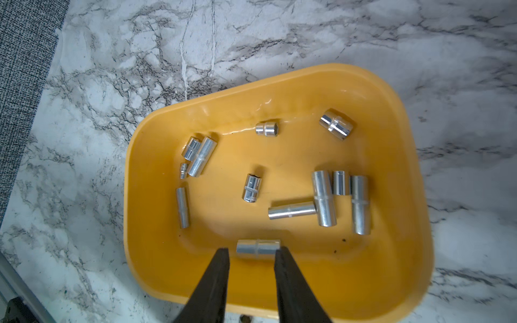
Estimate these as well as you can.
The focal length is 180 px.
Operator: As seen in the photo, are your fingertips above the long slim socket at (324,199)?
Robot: no
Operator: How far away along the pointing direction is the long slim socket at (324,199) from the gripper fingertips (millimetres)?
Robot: about 72 millimetres
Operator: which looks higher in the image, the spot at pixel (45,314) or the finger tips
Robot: the finger tips
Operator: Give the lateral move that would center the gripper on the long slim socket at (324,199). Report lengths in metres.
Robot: 0.065 metres to the right
